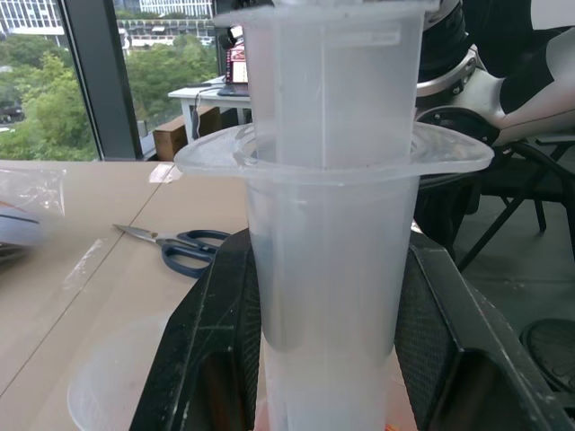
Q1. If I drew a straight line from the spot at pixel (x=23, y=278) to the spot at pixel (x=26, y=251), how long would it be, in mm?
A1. 52 millimeters

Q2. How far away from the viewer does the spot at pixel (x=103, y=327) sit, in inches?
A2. 12.1 inches

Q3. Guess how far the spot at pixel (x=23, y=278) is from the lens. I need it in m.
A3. 0.353 meters

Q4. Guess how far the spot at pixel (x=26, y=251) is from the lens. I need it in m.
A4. 0.391 meters

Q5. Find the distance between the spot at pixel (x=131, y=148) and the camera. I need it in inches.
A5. 42.3 inches

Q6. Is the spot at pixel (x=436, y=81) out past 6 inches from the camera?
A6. yes

